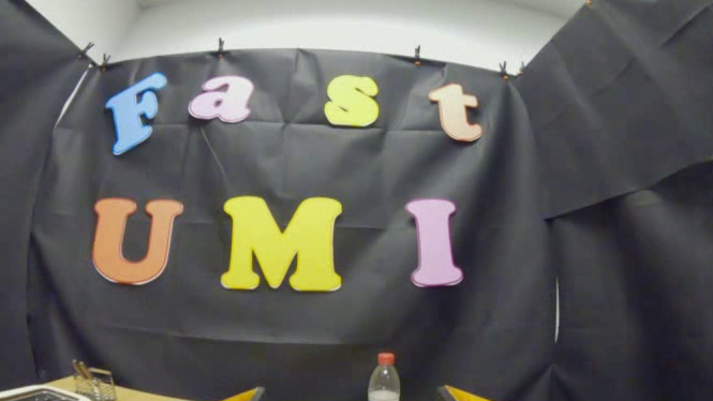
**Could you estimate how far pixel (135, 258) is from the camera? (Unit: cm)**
91 cm.

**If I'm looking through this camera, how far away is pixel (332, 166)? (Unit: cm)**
110 cm.

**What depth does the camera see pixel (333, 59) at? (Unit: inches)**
49 in or so.

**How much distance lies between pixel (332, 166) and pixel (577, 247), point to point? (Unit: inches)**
Just about 33 in.

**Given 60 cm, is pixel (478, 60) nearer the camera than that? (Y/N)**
N.

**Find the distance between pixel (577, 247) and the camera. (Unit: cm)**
Approximately 91 cm.

